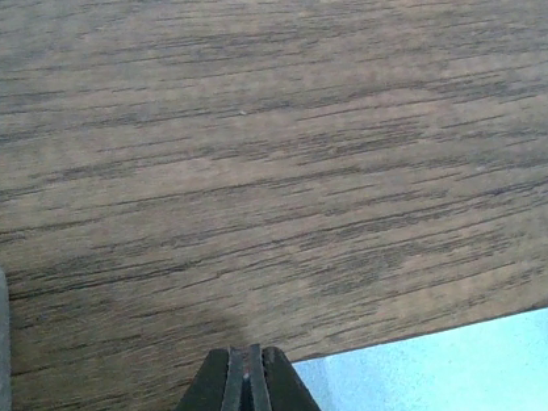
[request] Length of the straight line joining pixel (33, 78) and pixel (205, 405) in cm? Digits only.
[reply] 7.8
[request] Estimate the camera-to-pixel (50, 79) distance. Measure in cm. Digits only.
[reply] 10.8
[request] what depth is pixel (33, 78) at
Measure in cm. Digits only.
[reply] 10.7
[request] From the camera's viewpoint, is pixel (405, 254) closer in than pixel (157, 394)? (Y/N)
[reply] N.
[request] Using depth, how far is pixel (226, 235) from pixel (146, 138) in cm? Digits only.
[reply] 2.7
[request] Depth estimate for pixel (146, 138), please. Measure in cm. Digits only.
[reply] 10.9
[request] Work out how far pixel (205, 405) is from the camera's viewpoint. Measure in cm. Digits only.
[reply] 7.1
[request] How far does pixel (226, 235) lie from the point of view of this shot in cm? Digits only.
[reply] 10.8
